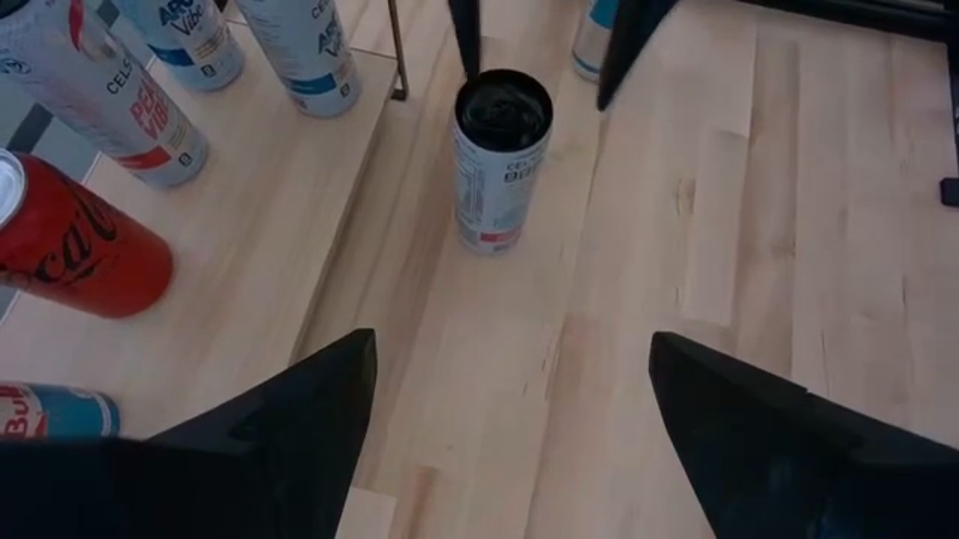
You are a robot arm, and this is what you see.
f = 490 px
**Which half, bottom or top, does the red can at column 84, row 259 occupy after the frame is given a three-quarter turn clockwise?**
bottom

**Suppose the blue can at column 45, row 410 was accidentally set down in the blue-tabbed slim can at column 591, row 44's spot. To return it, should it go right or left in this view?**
left

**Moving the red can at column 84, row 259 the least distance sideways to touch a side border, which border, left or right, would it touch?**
left

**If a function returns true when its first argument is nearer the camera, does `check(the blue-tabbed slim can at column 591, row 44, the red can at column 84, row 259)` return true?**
no

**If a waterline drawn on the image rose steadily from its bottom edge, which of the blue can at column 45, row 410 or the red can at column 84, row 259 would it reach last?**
the red can

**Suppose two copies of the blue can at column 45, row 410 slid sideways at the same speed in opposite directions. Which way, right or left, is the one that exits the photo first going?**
left

